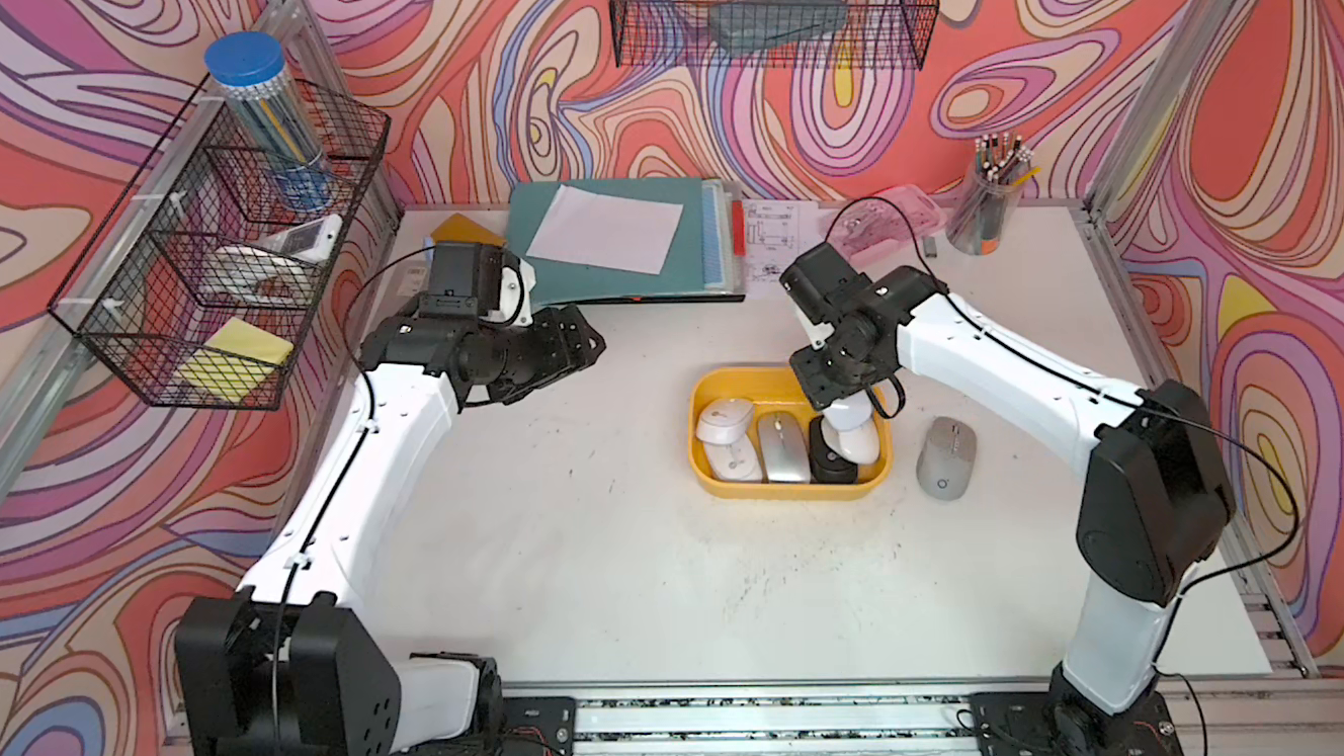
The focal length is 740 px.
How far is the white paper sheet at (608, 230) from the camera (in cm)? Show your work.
Opposite edges: (541, 219), (674, 241)
Physical size ≈ 21.0 cm
Apparent size = √((674 − 541)² + (241 − 219)²) = 135 px
Depth = focal length × physical size ÷ apparent size = 740 × 21.0 ÷ 135 = 115.1 cm
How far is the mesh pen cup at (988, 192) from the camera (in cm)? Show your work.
Opposite edges: (969, 253), (1007, 131)
Physical size ≈ 19.3 cm
Apparent size = √((1007 − 969)² + (253 − 131)²) = 128 px
Depth = focal length × physical size ÷ apparent size = 740 × 19.3 ÷ 128 = 111.6 cm
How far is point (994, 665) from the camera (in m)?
0.806
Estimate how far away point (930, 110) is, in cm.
114.1
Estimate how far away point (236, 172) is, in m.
0.751
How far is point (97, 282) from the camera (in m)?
0.649
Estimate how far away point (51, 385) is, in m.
0.595
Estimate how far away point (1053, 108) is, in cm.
114.1
